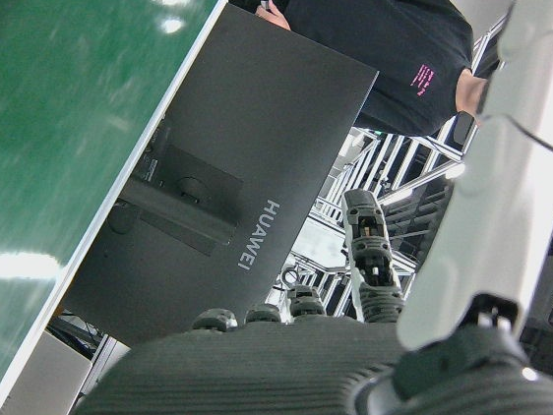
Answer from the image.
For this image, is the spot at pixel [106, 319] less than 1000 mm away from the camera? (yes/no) yes
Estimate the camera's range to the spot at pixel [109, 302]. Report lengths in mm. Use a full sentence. The spot at pixel [109, 302] appears at a camera distance of 689 mm.
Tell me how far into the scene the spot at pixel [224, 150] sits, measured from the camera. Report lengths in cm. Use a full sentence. The z-distance from the camera to the spot at pixel [224, 150] is 62.8 cm.
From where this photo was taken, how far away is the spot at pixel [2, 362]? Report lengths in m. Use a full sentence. The depth of the spot at pixel [2, 362] is 0.230 m.
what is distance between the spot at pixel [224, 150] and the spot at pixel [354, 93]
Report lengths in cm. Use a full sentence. The spot at pixel [224, 150] and the spot at pixel [354, 93] are 18.9 cm apart.
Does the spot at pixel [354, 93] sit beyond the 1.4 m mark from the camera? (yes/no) no
